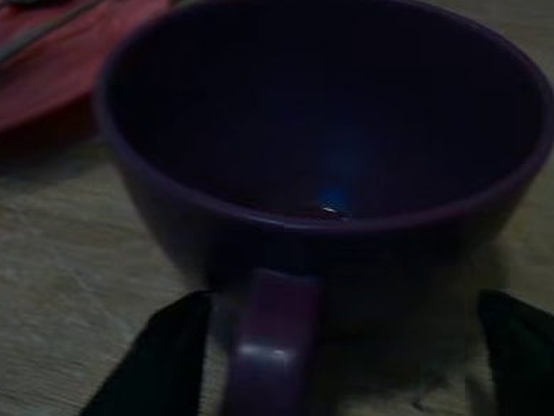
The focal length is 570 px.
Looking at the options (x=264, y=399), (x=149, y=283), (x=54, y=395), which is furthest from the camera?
(x=149, y=283)

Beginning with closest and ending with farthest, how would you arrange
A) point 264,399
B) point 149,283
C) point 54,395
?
point 264,399 < point 54,395 < point 149,283

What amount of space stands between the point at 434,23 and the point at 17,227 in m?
0.14

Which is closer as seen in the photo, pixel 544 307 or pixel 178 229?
pixel 178 229

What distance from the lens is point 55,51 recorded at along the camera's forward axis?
266 mm

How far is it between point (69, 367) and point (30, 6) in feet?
0.75

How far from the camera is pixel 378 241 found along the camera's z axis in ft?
0.30

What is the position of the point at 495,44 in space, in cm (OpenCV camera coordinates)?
(5.0, -3.8, 13.3)

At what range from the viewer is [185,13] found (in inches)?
5.56

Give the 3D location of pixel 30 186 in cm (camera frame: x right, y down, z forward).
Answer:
(-8.3, -0.7, 19.5)

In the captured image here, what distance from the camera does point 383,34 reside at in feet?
0.50

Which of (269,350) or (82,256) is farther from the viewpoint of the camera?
(82,256)

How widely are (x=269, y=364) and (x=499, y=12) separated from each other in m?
0.30

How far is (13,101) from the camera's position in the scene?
0.762ft

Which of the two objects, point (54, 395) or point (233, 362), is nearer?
point (233, 362)

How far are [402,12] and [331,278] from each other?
8.3 cm

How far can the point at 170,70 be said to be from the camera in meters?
0.14

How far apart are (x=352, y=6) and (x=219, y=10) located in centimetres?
3.5

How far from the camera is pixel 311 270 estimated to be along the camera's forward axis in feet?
0.31

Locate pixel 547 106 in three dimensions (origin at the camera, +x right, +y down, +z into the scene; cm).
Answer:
(5.3, -2.0, 11.3)

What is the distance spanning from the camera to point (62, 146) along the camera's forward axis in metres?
0.21

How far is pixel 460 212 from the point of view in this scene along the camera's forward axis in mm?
92
